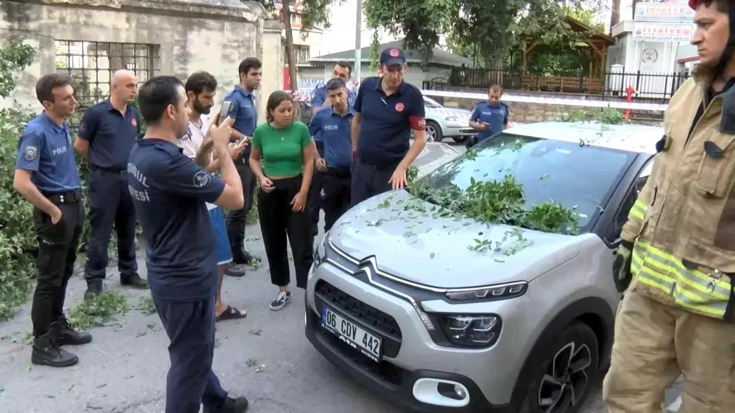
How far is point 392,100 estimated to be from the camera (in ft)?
16.5

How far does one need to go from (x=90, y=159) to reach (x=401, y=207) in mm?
2700

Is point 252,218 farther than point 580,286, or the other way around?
point 252,218

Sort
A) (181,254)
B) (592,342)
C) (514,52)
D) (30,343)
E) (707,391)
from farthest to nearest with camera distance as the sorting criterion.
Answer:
(514,52)
(30,343)
(592,342)
(181,254)
(707,391)

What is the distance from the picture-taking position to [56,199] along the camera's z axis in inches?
156

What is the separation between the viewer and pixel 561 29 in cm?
2442

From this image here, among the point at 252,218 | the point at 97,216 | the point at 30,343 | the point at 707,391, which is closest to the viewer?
the point at 707,391

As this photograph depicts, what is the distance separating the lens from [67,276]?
4.08m

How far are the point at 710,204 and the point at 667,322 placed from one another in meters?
0.49

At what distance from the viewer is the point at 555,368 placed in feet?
10.5

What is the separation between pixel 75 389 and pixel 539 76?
2261 cm

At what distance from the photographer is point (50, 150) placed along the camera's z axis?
396cm

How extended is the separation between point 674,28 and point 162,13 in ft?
52.7

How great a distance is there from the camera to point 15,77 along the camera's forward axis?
639 centimetres

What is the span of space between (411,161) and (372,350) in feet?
7.09

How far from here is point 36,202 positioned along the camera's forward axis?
3.73m

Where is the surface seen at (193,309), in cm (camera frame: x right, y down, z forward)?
(-79, 47, 280)

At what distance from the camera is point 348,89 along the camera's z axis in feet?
21.6

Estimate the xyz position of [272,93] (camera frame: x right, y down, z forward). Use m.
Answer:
(-0.72, -0.86, 4.68)

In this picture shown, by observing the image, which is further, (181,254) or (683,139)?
(181,254)

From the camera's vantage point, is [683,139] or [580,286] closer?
[683,139]

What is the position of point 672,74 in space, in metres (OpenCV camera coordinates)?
(10.22, -4.44, 20.67)

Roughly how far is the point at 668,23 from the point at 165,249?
19480 millimetres
